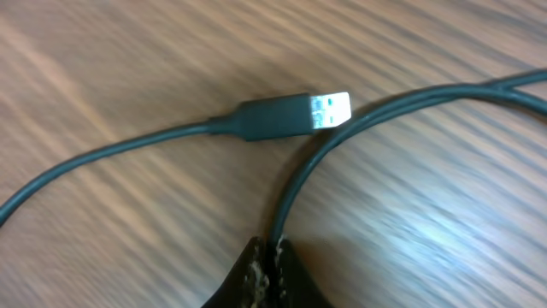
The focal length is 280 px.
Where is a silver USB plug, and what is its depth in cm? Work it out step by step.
Location: (331, 107)
Edges: (312, 113), (351, 108)
Size in pixels = sqrt((351 - 312)**2 + (113 - 108)**2) = 39 px
Real size ~ 1.4 cm
Distance from the camera = focal length * real size / size in pixels = 280 * 1.4 / 39 = 10.1 cm
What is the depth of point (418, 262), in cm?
9.3
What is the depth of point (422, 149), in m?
0.097
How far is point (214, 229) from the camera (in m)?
0.104
